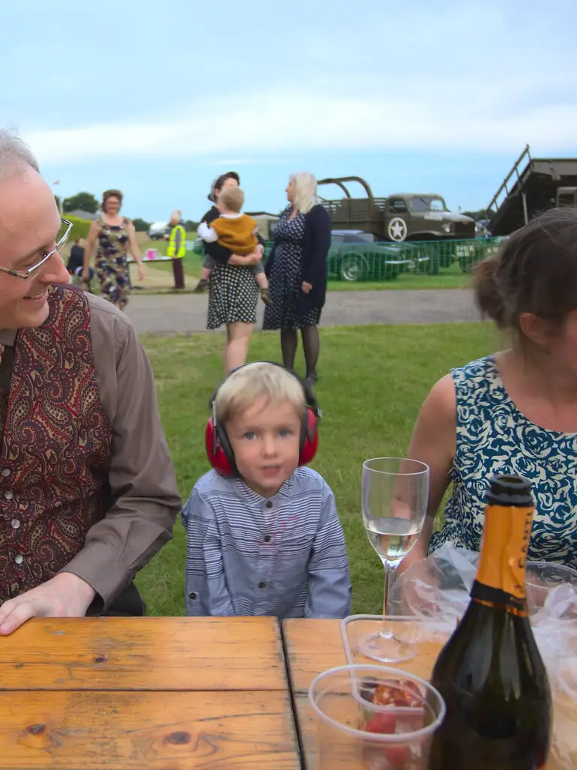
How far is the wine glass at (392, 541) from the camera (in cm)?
128.1
